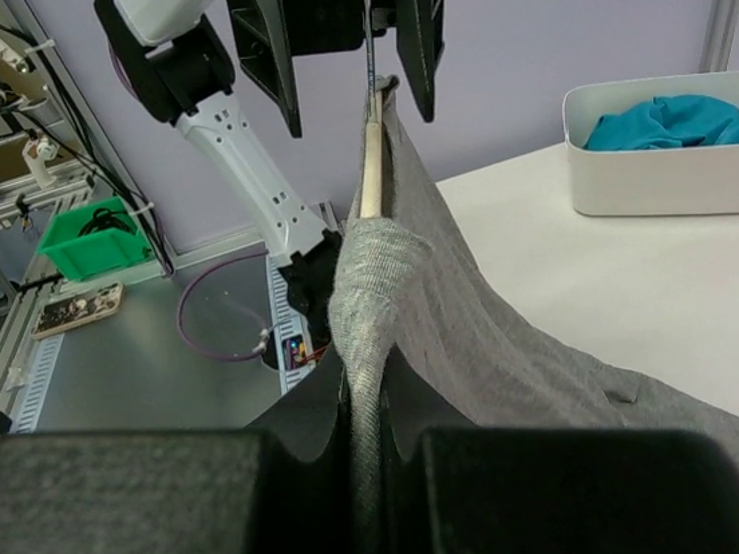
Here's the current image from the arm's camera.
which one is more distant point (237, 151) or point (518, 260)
Point (518, 260).

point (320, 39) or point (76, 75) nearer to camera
Pretty sure it's point (320, 39).

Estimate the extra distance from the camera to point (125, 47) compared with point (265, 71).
Looks like 258 mm.

